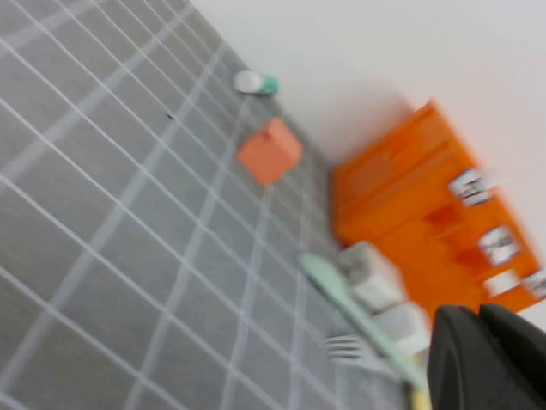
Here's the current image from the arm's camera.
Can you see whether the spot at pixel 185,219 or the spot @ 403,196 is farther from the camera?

the spot @ 403,196

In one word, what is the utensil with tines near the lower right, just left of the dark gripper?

Fork

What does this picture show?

A blurry, tilted view of a dark grey surface with a grid of pale lines, with a large orange object, a small orange block, a fork and other small items near a white background, and dark gripper fingers in the corner.

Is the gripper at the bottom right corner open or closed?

The gripper looks closed, with its dark fingers close together.

